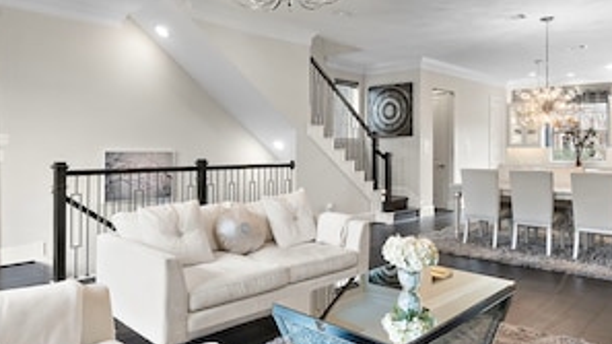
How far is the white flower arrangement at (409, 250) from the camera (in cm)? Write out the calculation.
Opposite edges: (381, 250), (438, 254)
Actual span: about 27.6 cm
Span in pixels = sqrt((438 - 381)^2 + (254 - 250)^2) = 57 px
Focal length: about 490 px
Depth = focal length * actual span / span in pixels = 490 * 27.6 / 57 = 237.3 cm
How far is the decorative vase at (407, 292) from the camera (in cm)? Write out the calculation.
Opposite edges: (409, 268), (407, 319)
Actual span: about 24.0 cm
Span in pixels = sqrt((409 - 407)^2 + (319 - 268)^2) = 51 px
Depth = focal length * actual span / span in pixels = 490 * 24.0 / 51 = 230.6 cm
